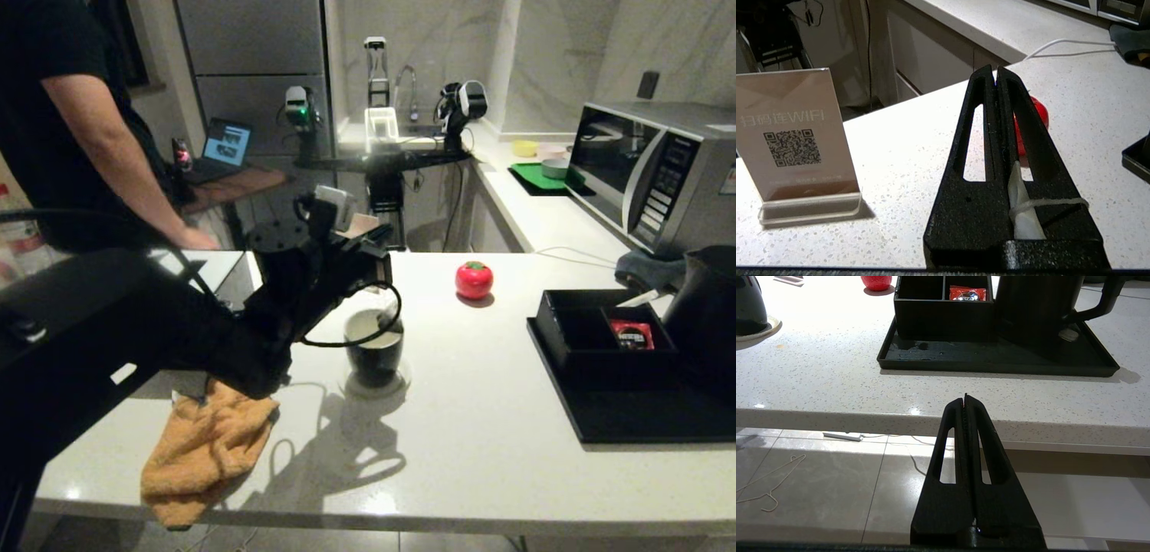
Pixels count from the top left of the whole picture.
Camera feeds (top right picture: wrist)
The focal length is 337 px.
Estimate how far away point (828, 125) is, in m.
0.300
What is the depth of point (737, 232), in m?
0.318
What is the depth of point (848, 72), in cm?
166.8
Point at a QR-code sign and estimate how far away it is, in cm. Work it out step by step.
Pixel: (785, 143)
Edge pixels: (739, 157), (844, 130)
Span in the image = √((844 − 739)² + (157 − 130)²) = 108 px
True span ≈ 10.1 cm
Distance from the camera = focal length × true span ÷ span in the image = 337 × 10.1 ÷ 108 = 31.5 cm
